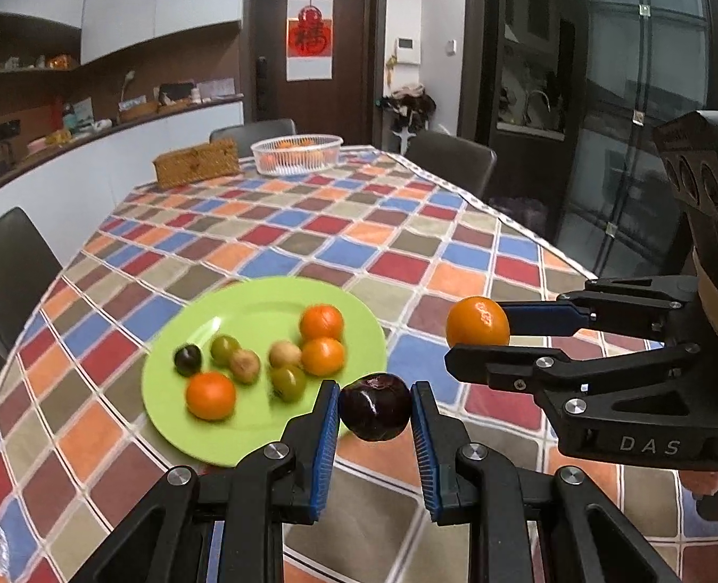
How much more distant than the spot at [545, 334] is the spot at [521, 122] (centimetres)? 219.3 centimeters
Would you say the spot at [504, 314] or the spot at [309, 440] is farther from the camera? the spot at [504, 314]
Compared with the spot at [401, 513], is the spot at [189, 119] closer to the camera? nope
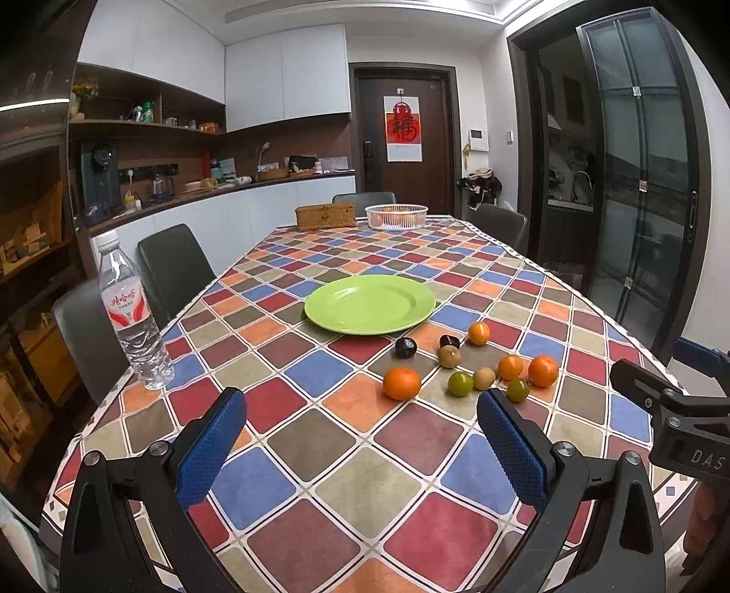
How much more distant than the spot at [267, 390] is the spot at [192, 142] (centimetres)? 135.8 centimeters
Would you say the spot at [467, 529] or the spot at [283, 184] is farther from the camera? the spot at [283, 184]
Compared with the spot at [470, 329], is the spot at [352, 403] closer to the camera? yep
